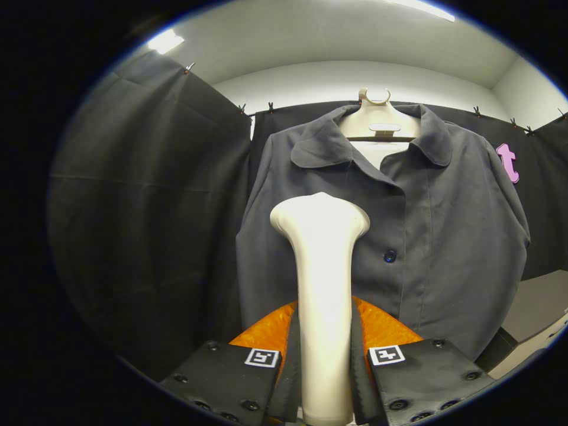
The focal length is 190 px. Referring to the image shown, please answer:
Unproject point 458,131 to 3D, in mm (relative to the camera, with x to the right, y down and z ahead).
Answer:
(285, -173, 200)

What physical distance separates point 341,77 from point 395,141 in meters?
2.092

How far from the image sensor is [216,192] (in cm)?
90.6

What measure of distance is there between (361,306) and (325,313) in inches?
1.28

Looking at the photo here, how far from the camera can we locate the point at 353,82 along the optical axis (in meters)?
1.502

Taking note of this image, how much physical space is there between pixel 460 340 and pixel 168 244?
818 millimetres

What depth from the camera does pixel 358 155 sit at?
24.0cm

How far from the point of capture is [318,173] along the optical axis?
0.261 metres

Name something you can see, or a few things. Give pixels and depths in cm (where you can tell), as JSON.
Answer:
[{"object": "black cloth wall", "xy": [143, 201]}, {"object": "plain white wall", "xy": [309, 80], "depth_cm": 160.5}, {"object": "white ceiling", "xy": [322, 29]}]

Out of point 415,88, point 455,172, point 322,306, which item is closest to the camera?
point 322,306

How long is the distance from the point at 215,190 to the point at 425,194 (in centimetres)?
87.3

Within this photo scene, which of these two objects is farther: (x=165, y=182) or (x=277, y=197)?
(x=165, y=182)

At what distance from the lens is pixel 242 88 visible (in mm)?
1973

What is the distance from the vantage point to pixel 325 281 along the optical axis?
11.4 cm

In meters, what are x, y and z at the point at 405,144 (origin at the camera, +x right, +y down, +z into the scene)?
(0.174, -0.123, 0.231)

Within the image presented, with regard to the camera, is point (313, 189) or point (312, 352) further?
point (313, 189)

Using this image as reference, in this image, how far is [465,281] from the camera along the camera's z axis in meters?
0.148

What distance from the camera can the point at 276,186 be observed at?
0.283 m
